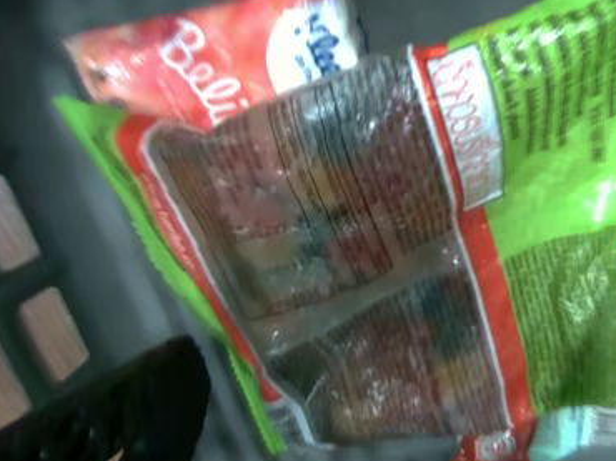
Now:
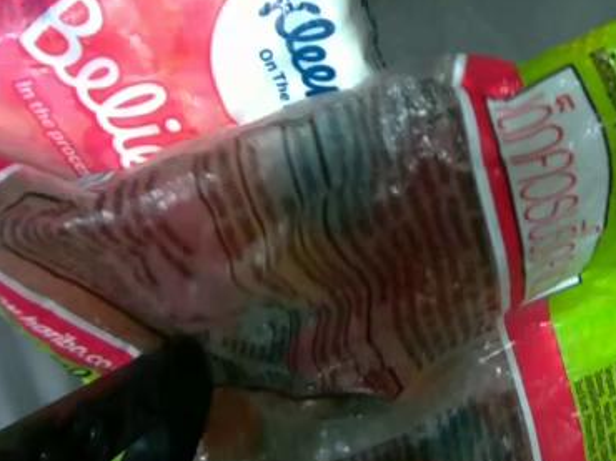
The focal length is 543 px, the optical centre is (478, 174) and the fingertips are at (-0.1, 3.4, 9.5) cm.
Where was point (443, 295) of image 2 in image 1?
[414, 193]
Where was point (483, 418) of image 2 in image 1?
[446, 288]
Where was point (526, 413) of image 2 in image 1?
[473, 281]
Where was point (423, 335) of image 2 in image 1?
[408, 230]
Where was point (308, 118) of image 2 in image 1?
[328, 84]
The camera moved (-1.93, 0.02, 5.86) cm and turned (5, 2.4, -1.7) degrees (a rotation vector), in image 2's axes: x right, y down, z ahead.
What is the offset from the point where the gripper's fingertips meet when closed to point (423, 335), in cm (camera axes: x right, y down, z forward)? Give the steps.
Same point in image 1: (408, 230)
Lens distortion: small
Without the rotation = (408, 230) rotated by (-5, -2.4, 1.7) degrees = (381, 276)
Parallax in y = 276 − 335 = -59 px
Pixels from centre = 276 − 174 = 102 px
Depth = (focal length × move down − pixels from centre × move ahead) ÷ parallax = (543 × 0.02 − 102 × 5.86) ÷ (-59) = (10.86 − 597.72) ÷ (-59) = -586.86 ÷ (-59) = 9.9 cm
Right of the camera = (x − centre x) × depth ÷ focal length = (423 − 478) × 9.9 ÷ 543 = -1.0 cm
Down from the camera = (y − centre y) × depth ÷ focal length = (335 − 174) × 9.9 ÷ 543 = 2.9 cm
Offset = (right, down, depth) − fingertips = (-1.0, 2.9, 9.9) − (-0.1, 3.4, 9.5) = (-0.9, -0.5, 0.4) cm
Would closing now pinch that exact spot? maybe
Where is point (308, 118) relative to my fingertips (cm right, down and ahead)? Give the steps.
Same point in image 1: (328, 84)
Lens distortion: small
Without the rotation = (328, 84) rotated by (-5, -2.4, 1.7) degrees = (307, 127)
Parallax in y = 127 − 118 = 9 px, too small to triangulate
Depth by eye ≈ 7.7 cm
Right of the camera = (x − centre x) × depth ÷ focal length = (308 − 478) × 7.7 ÷ 543 = -2.4 cm
Down from the camera = (y − centre y) × depth ÷ focal length = (118 − 174) × 7.7 ÷ 543 = -0.8 cm
Offset = (right, down, depth) − fingertips = (-2.4, -0.8, 7.7) − (-0.1, 3.4, 9.5) = (-2.3, -4.2, -1.8) cm
Would closing now pinch that exact spot? no
